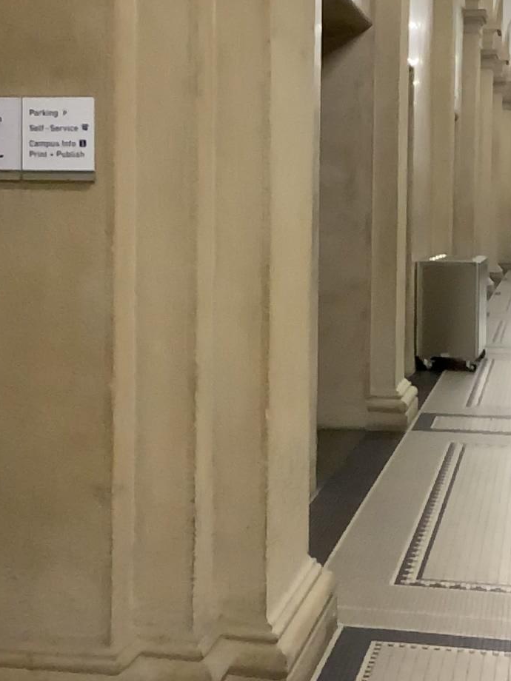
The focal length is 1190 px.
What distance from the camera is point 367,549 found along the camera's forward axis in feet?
16.4

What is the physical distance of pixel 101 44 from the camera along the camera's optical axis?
10.6 ft

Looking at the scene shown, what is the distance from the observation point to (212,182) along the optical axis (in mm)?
3481

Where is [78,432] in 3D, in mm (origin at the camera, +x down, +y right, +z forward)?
(256, -494, 3388)

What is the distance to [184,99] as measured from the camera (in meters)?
3.40

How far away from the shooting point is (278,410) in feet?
11.9

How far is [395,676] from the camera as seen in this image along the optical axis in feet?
12.6

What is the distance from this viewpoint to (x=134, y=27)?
329 cm

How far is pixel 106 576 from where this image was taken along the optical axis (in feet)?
11.2

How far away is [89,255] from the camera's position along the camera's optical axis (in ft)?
10.9
